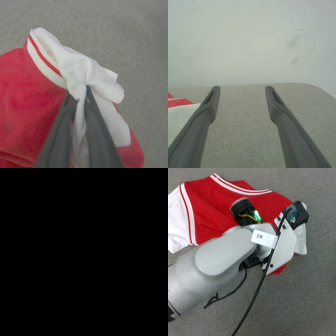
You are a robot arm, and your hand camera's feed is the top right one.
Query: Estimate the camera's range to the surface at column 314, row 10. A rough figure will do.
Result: Maybe 499 mm.
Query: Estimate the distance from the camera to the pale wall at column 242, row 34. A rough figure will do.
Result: Looks like 507 mm.
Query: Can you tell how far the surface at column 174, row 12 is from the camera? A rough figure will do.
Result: It's about 428 mm away.
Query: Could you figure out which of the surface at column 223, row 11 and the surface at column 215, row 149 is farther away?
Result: The surface at column 223, row 11 is more distant.
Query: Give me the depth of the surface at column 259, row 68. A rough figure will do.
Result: The surface at column 259, row 68 sits about 593 mm away.
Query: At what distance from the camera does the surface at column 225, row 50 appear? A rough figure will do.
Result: 528 mm, roughly.
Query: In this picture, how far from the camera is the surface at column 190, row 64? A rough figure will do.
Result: It's about 536 mm away.
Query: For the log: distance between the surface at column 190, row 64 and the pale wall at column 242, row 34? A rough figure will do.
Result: ~292 mm
